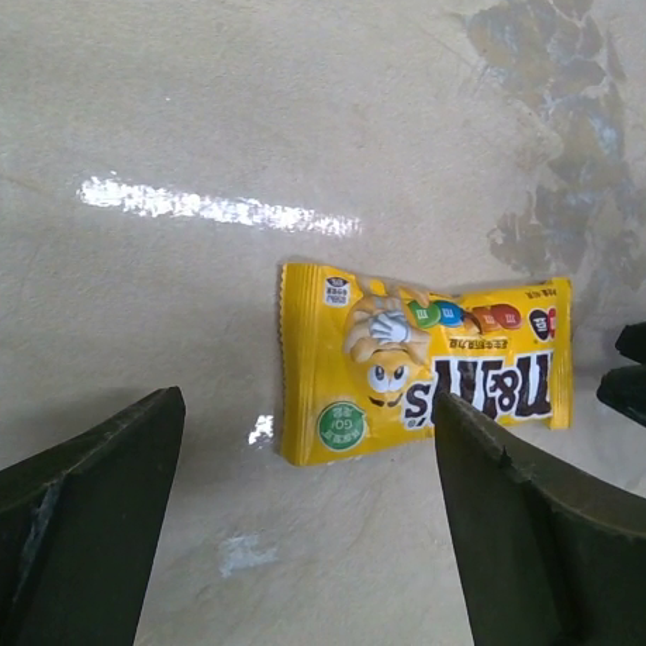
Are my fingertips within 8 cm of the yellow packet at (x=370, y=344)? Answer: yes
